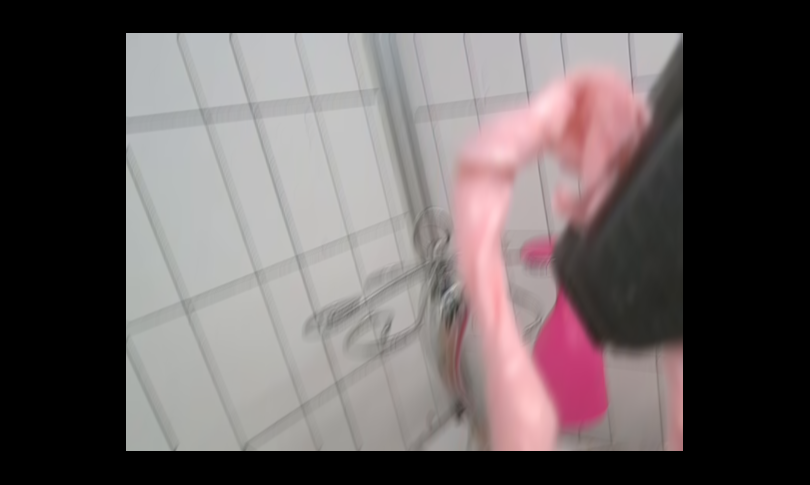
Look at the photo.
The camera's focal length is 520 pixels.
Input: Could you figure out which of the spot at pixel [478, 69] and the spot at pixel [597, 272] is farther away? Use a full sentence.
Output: For the spot at pixel [478, 69] versus the spot at pixel [597, 272], the deeper object is the spot at pixel [478, 69].
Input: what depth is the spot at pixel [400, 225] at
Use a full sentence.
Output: The z-distance from the camera to the spot at pixel [400, 225] is 79.2 cm.
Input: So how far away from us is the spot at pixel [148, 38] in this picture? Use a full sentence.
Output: From the viewpoint of this photo, the spot at pixel [148, 38] is 58.7 cm away.
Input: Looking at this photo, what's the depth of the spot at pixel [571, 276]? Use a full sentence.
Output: The range from the camera to the spot at pixel [571, 276] is 6.4 cm.
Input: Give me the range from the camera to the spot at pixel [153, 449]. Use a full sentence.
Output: The spot at pixel [153, 449] sits 57.9 cm from the camera.
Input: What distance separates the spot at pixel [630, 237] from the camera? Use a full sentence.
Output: In this image, the depth of the spot at pixel [630, 237] is roughly 6.1 cm.
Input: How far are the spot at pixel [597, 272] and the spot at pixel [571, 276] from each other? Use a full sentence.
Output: A straight line from the spot at pixel [597, 272] to the spot at pixel [571, 276] would be 0.3 cm long.
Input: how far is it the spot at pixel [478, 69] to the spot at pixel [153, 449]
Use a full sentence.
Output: Taking depth into account, the spot at pixel [478, 69] and the spot at pixel [153, 449] are 51.9 cm apart.
